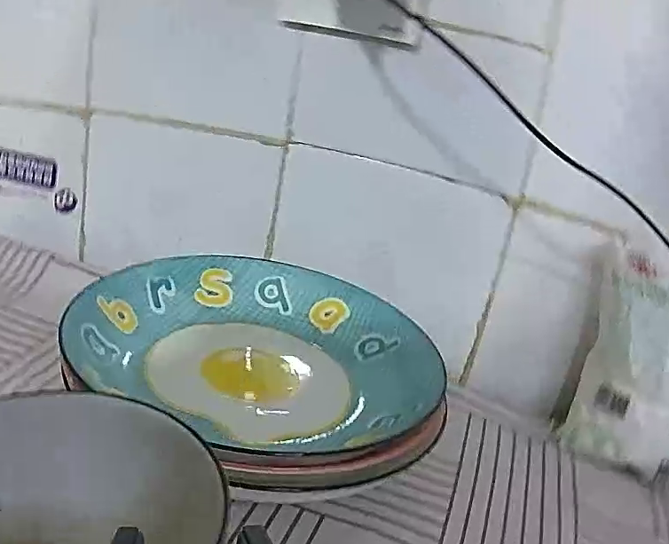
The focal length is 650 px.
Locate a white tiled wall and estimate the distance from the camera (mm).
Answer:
[375,207], 427 mm

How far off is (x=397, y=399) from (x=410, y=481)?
1.68 inches

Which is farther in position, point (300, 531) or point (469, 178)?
point (469, 178)

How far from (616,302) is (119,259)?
351mm

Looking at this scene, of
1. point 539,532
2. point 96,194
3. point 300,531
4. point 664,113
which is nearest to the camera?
point 300,531

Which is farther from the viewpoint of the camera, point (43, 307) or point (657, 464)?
point (43, 307)

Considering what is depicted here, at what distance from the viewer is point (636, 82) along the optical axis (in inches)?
14.12

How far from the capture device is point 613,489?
36.4cm

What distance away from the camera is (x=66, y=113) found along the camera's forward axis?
1.501 ft

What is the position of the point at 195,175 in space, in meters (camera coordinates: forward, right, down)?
(0.449, -0.094, -0.068)

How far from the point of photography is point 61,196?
480mm

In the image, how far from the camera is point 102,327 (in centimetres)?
33.9

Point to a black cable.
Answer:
(535, 131)

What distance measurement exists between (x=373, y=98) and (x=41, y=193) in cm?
26.9

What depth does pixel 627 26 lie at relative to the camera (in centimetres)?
34.9

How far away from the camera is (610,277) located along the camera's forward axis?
14.72 inches

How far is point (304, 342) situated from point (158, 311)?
8.9 cm

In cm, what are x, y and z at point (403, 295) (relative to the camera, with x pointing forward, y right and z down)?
(44.0, 4.6, 1.5)

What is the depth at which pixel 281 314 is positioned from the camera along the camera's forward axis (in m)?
0.413
